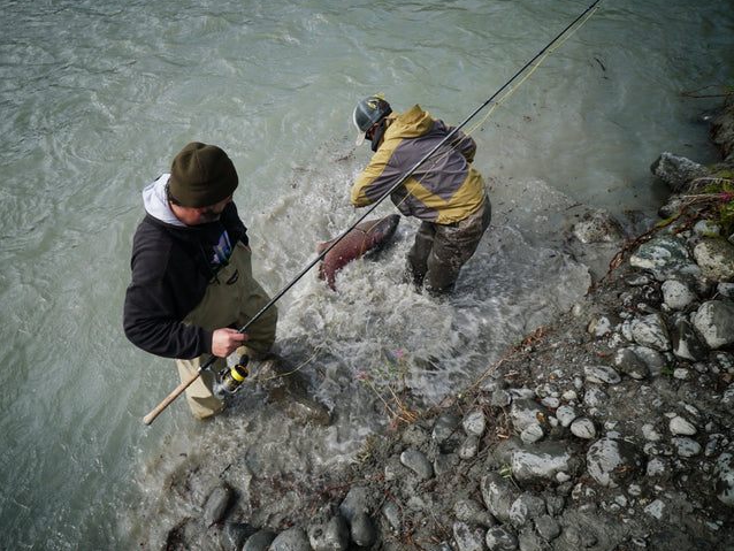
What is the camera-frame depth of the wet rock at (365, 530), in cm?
314.5
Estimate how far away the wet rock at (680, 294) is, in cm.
371.9
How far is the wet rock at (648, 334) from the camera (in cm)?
351.2
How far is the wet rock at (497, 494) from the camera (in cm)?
294.9
